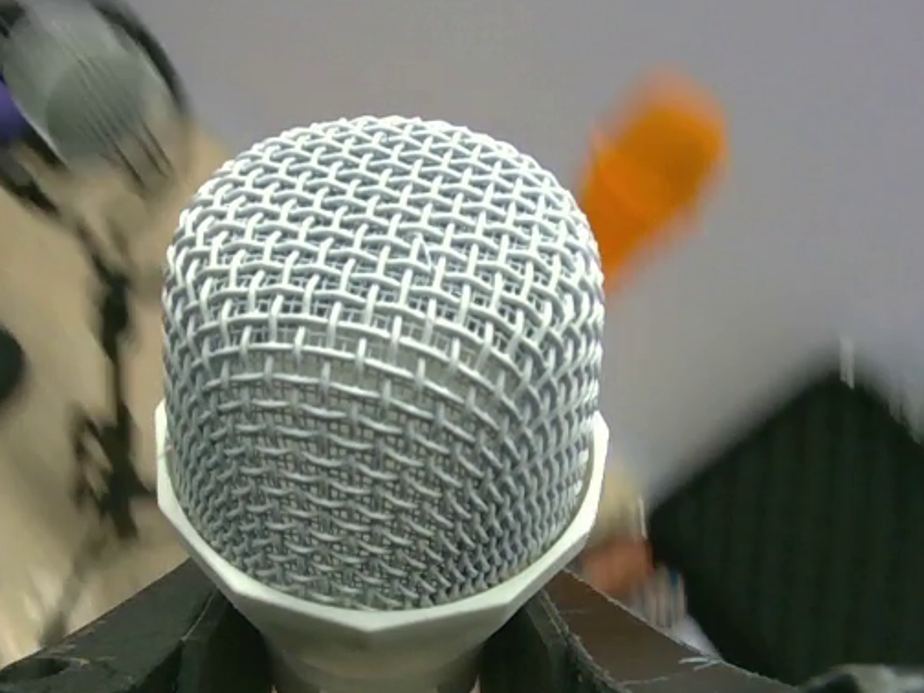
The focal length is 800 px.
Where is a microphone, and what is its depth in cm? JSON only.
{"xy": [384, 431], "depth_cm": 6.5}
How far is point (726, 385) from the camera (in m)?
0.67
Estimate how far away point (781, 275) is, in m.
0.60
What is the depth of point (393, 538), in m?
0.07
